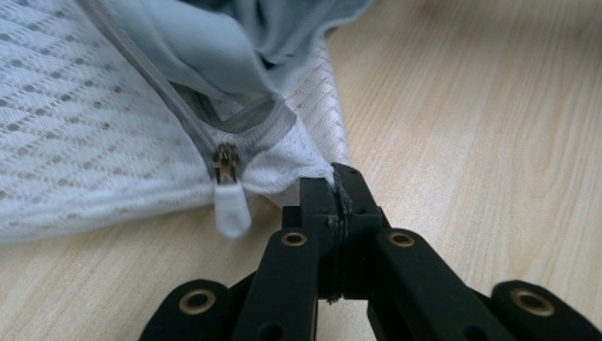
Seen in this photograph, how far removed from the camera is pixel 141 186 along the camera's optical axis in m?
0.09

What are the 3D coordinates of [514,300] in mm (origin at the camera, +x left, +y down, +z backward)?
(-38, 23, -54)

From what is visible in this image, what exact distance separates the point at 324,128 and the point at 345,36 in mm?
67

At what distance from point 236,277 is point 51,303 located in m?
0.06

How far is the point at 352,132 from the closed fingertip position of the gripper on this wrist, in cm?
3.4

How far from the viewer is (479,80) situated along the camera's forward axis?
0.515 ft

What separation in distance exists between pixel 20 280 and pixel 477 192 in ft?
0.57

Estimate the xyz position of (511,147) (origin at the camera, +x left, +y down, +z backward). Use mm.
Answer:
(-101, -11, -147)

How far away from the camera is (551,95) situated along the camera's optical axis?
0.534 ft

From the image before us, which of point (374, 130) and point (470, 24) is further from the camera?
point (470, 24)

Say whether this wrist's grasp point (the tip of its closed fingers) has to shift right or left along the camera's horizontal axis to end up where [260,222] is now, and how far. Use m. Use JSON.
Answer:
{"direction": "left", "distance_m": 0.023}

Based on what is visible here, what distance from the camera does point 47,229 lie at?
0.10 meters

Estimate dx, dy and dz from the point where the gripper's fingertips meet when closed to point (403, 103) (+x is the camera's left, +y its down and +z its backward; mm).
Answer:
(-38, -39, -30)

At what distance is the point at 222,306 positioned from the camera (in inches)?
2.12

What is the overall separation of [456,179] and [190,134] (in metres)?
0.11

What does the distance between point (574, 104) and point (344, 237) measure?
0.558 ft

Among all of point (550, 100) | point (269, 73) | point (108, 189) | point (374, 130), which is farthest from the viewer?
point (550, 100)

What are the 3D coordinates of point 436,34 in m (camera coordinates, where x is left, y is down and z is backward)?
(-0.071, -0.072, -0.162)

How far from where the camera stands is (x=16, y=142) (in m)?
0.09

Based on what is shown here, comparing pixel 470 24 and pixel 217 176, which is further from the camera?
pixel 470 24

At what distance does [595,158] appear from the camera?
0.15 metres

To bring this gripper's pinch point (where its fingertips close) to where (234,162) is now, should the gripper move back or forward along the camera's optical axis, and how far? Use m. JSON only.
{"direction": "back", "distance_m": 0.018}

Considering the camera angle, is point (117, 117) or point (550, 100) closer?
point (117, 117)

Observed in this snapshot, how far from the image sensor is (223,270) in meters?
0.11

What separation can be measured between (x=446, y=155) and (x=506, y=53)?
7.9 cm

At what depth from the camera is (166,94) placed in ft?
0.31

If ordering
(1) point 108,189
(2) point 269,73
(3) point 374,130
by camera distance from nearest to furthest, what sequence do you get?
(1) point 108,189 → (2) point 269,73 → (3) point 374,130
